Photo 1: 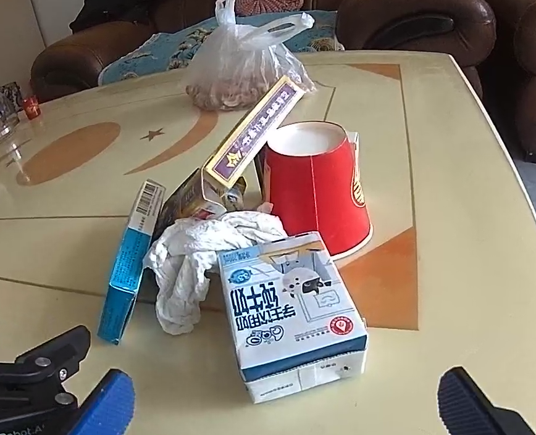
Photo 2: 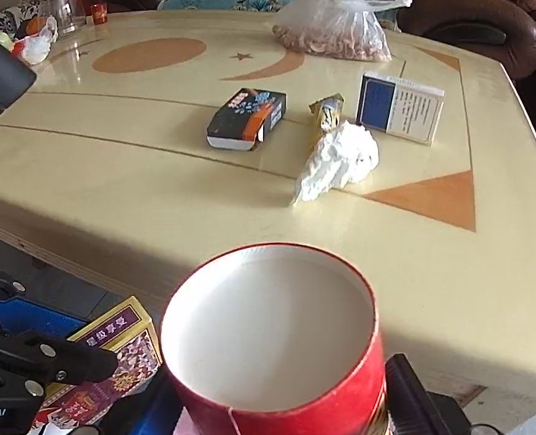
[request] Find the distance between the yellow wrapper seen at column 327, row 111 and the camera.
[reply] 14.2 inches
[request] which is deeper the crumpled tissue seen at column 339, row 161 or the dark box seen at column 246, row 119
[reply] The dark box
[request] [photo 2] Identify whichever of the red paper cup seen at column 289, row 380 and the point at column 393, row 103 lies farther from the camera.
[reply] The point at column 393, row 103
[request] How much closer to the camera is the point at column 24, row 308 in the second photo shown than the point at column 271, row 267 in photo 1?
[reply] 2.8 inches
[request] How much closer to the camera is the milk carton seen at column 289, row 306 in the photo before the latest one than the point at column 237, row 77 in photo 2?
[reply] 12.3 inches
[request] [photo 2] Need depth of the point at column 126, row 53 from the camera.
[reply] 24.7 inches
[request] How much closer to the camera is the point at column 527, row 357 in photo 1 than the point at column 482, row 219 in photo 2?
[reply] 4.5 inches
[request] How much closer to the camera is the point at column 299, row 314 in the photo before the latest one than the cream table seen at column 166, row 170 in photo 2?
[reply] 5.9 inches
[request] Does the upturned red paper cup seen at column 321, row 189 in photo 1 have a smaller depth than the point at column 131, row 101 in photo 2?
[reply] Yes
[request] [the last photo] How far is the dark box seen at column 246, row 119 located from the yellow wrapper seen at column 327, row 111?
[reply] 3.2 inches
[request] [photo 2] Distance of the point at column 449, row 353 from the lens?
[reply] 8.0 inches
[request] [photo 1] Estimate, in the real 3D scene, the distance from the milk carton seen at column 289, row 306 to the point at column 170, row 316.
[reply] 3.4 inches
